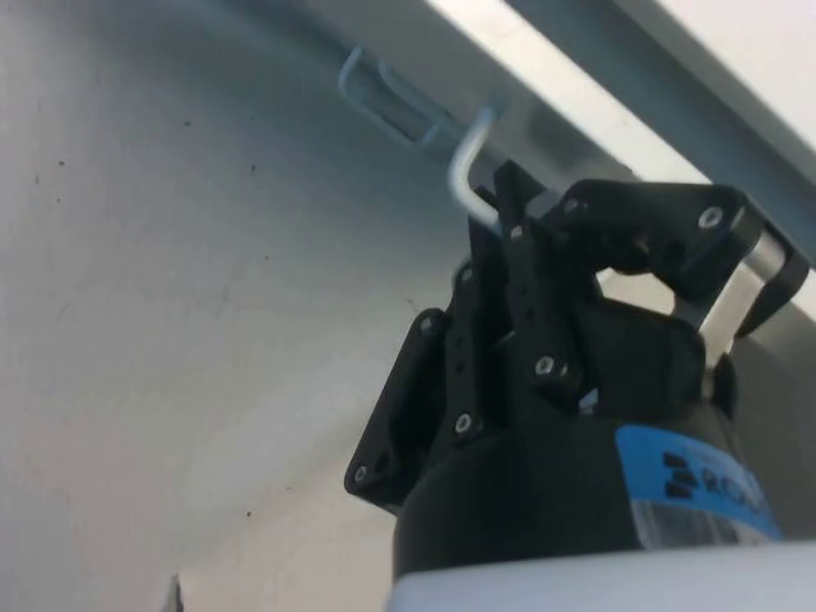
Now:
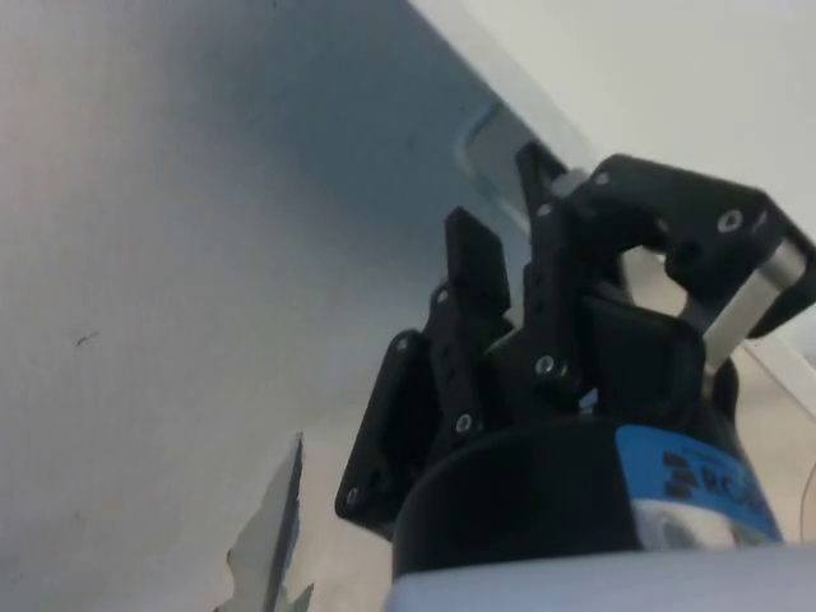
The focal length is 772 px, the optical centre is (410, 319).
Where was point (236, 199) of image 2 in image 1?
[61, 384]
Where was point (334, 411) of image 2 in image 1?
[204, 549]
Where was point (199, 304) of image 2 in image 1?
[47, 485]
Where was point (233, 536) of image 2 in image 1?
out of view
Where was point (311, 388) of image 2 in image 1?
[177, 534]
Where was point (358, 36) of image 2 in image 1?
[150, 213]
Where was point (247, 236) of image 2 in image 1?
[81, 414]
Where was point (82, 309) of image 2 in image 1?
out of view
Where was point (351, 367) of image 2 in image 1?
[211, 507]
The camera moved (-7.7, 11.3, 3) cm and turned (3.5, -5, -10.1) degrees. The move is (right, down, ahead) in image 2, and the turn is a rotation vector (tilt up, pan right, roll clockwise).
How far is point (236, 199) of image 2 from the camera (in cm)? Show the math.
In image 1: (61, 384)
Lens distortion: small
Without the rotation = (61, 384) rotated by (-3.5, 5, 10.1) degrees = (128, 374)
Shift in y = 374 − 199 = 175 px
Pixels from centre = 374 − 319 = 55 px
Depth = (focal length × move down − pixels from centre × move ahead) / shift = (772 × 11.3 − 55 × 3) / 175 = (8723.6 − 165) / 175 = 8558.6 / 175 = 48.9 cm
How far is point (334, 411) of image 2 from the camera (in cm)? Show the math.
In image 1: (204, 549)
Lens distortion: small
Without the rotation = (204, 549) rotated by (-3.5, 5, 10.1) degrees = (230, 561)
Shift in y = 561 − 411 = 150 px
Pixels from centre = 561 − 319 = 242 px
Depth = (focal length × move down − pixels from centre × move ahead) / shift = (772 × 11.3 − 242 × 3) / 150 = (8723.6 − 726) / 150 = 7997.6 / 150 = 53.3 cm
